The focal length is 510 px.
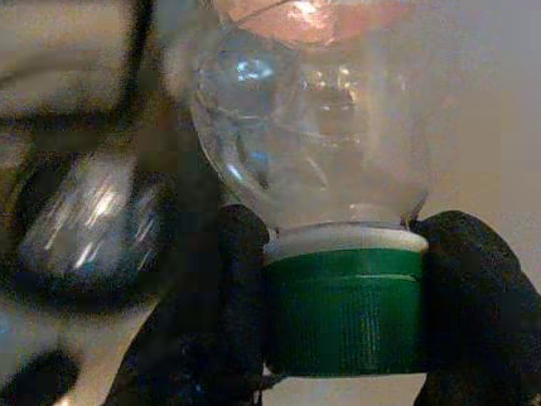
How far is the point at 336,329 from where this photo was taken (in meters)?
0.074

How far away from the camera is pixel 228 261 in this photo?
0.078 metres

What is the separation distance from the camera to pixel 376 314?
0.074 metres

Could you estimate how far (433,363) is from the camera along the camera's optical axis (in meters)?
0.079

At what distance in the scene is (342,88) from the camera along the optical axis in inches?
3.67

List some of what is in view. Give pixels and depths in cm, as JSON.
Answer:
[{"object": "green cap", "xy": [344, 308], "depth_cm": 7.5}]

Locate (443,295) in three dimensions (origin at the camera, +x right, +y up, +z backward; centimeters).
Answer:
(2.6, -1.4, -7.6)

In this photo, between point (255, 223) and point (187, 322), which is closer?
point (187, 322)

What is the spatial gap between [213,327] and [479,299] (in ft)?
0.117

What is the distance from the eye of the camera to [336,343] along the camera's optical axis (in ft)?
0.242

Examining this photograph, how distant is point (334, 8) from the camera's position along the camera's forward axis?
9.6 centimetres

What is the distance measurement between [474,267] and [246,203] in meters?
0.042

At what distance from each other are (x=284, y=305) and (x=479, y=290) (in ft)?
0.095

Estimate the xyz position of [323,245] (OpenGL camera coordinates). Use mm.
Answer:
(8, -6, -78)

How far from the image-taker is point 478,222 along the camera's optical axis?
3.31 inches
